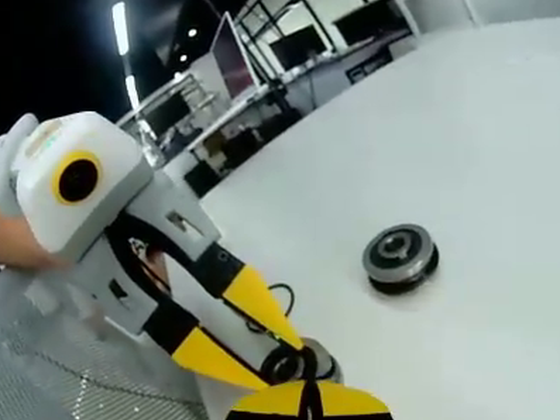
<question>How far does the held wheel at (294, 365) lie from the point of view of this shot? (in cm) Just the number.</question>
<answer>12.7</answer>
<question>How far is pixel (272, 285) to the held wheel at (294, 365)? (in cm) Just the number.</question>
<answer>10.0</answer>
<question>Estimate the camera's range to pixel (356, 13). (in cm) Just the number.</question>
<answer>270.8</answer>
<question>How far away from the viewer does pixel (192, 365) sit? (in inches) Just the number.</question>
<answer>4.9</answer>
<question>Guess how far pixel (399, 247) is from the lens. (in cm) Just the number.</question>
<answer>15.2</answer>
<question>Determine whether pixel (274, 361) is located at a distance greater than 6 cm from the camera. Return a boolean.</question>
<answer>True</answer>
